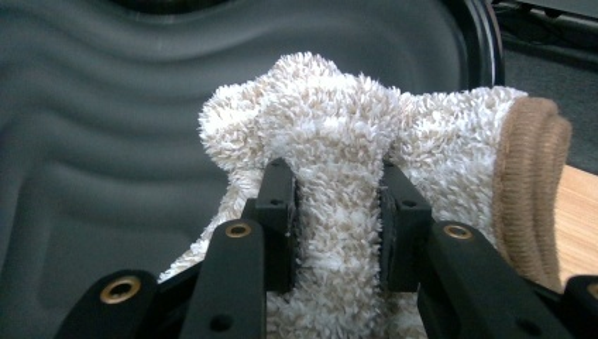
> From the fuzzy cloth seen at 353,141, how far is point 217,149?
~0.049 m
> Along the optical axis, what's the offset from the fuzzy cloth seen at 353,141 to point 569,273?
~0.175 m
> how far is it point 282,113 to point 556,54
~1.860 m
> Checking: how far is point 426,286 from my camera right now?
~0.071 m
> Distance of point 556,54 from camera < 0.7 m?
no
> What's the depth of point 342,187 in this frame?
~0.088 m
